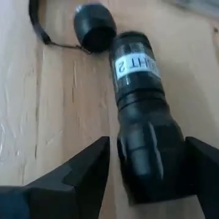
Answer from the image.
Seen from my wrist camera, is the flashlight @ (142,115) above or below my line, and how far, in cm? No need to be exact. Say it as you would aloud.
two centimetres up
